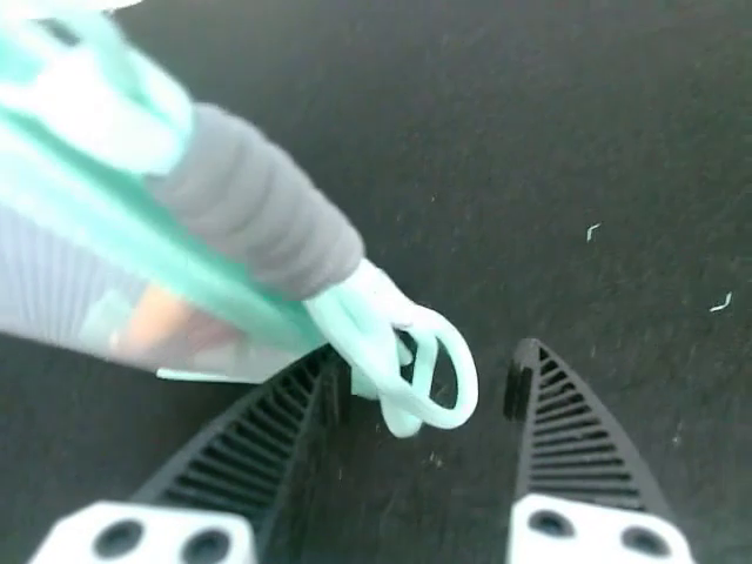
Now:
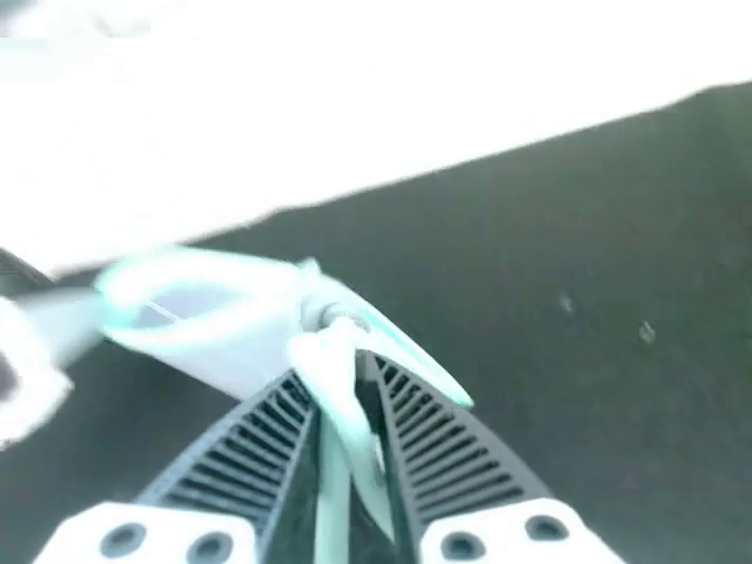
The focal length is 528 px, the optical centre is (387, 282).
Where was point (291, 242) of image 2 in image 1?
[219, 68]
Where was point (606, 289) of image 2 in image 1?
[708, 239]
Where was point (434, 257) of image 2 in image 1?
[434, 134]
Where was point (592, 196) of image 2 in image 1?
[707, 85]
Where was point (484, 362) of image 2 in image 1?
[485, 316]
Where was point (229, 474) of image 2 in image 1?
on the gripper
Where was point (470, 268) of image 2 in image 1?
[489, 162]
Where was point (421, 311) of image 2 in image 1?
[398, 215]
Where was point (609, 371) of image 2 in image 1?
[690, 375]
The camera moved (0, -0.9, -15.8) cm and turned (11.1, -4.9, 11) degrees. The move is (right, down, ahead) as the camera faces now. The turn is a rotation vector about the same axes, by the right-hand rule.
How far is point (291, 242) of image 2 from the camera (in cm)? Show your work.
Same point in image 1: (219, 68)
Lens distortion: small
With the camera's turn undone = (219, 68) rotated by (-11.1, 4.9, -11) degrees = (249, 211)
Parallax in x = 249 − 291 = -42 px
Pixels from centre = 249 − 387 = -138 px
Depth = (focal length × move right − pixels from centre × move ahead) / parallax = (528 × 0 − (-138) × (-15.8)) / (-42) = (0 − 2180.4) / (-42) = -2180.4 / (-42) = 51.9 cm
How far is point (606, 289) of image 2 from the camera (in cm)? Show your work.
Same point in image 1: (708, 239)
Lens distortion: small
With the camera's turn undone = (708, 239) rotated by (-11.1, 4.9, -11) degrees = (765, 273)
Parallax in x = 765 − 606 = 159 px
Pixels from centre = 765 − 387 = 378 px
Depth = (focal length × move right − pixels from centre × move ahead) / parallax = (528 × 0 − 378 × (-15.8)) / 159 = (0 − (-5972.4)) / 159 = 5972.4 / 159 = 37.6 cm
